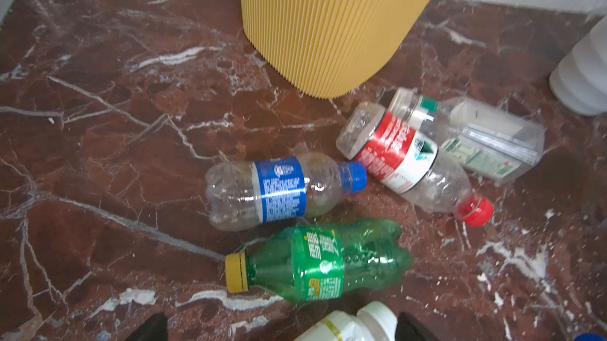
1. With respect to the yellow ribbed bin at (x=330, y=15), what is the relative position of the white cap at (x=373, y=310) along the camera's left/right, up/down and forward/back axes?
Right 33 millimeters, then down 251 millimeters, then back 20 millimeters
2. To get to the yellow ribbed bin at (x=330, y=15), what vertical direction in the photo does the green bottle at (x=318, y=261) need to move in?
Up
